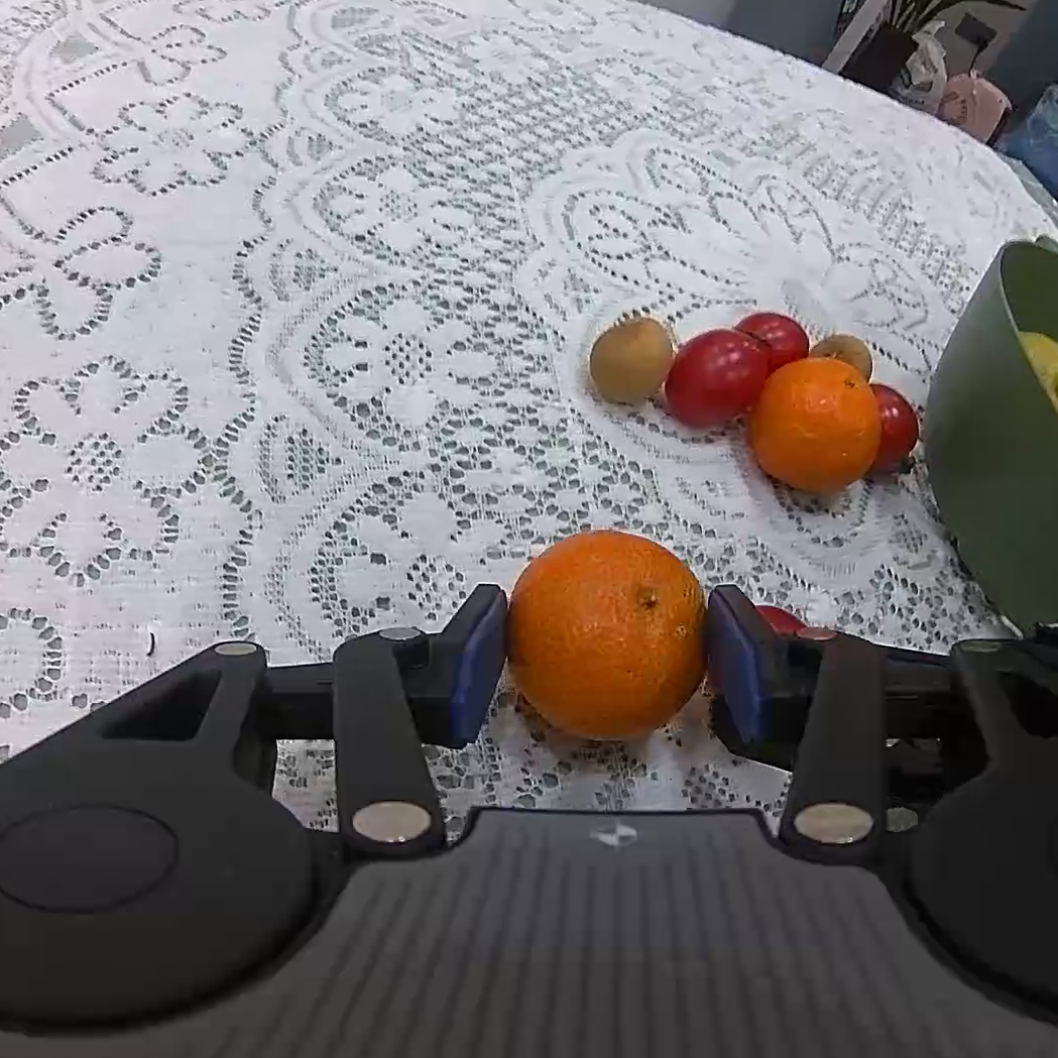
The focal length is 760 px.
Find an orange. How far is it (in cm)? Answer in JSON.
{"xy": [605, 634], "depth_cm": 13.9}
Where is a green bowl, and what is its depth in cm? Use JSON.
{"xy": [995, 457], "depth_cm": 23.0}
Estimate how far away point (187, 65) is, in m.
0.26
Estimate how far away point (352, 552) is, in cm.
17.7
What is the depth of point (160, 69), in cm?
25.3
